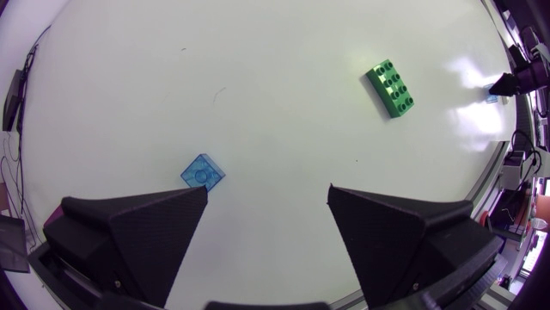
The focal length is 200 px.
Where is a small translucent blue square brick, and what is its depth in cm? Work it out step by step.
Pixel: (203, 173)
Edges: (191, 163), (213, 185)
Apparent size = √((213 − 191)² + (185 − 163)²) = 31 px
Physical size ≈ 3.0 cm
Distance from the camera = focal length × physical size ÷ apparent size = 200 × 3.0 ÷ 31 = 19.4 cm
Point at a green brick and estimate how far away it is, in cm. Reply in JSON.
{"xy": [384, 77], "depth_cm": 18.3}
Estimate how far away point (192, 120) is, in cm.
20.0
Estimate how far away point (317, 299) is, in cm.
19.2
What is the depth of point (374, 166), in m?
0.20
